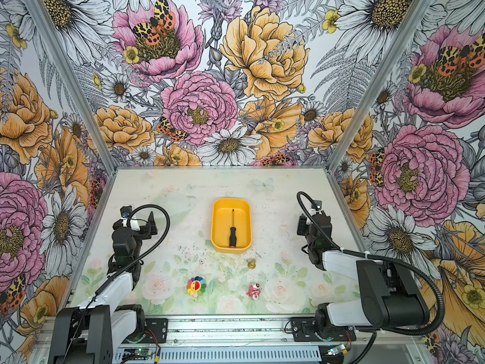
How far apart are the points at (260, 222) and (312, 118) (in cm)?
53.3
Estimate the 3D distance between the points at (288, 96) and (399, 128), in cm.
41.9
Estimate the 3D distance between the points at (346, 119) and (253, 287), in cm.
85.5
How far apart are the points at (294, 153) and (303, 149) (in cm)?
4.9
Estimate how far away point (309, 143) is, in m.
1.168
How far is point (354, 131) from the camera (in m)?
1.075
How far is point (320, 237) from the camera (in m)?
0.719
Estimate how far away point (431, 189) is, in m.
0.713
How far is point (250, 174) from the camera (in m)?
1.221
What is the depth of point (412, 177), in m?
0.779
